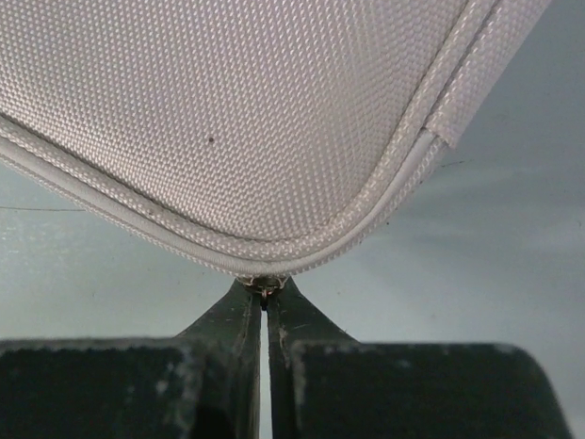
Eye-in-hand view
point (297, 243) distance from lens (mm) = 91
foreground pick, point (334, 144) vs point (550, 228) = point (334, 144)
point (582, 35) depth (from camera) (mm) = 160
farther item, point (217, 26) vs point (349, 288) = point (349, 288)
sensor-to-point (464, 208) distance (mm) = 177
